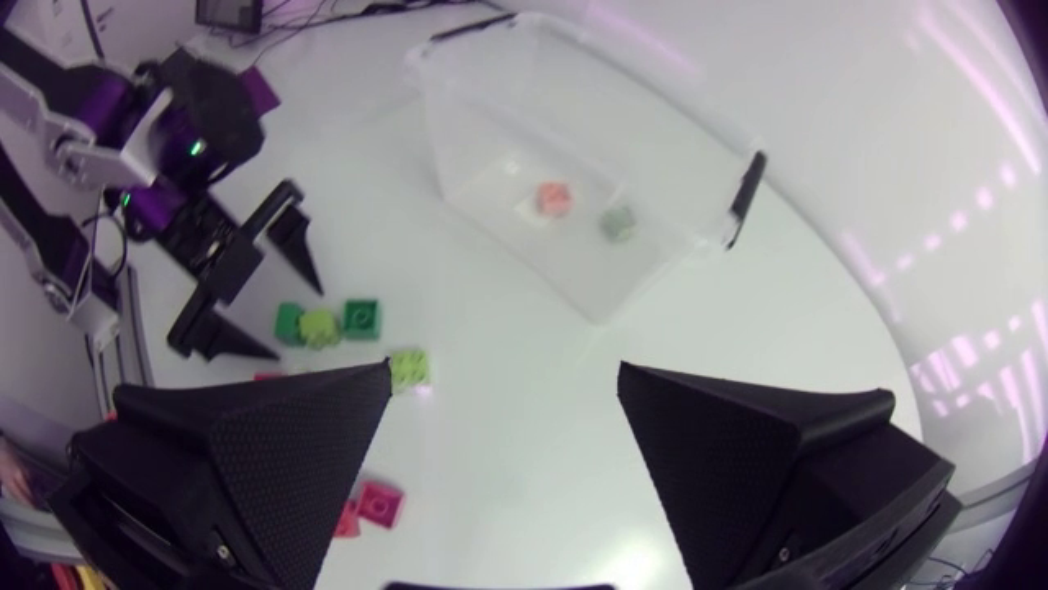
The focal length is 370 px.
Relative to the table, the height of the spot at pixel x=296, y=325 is 3 centimetres.
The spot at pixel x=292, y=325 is 3 centimetres above the table.
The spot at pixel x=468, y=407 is 0 centimetres above the table.
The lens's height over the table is 32 centimetres.
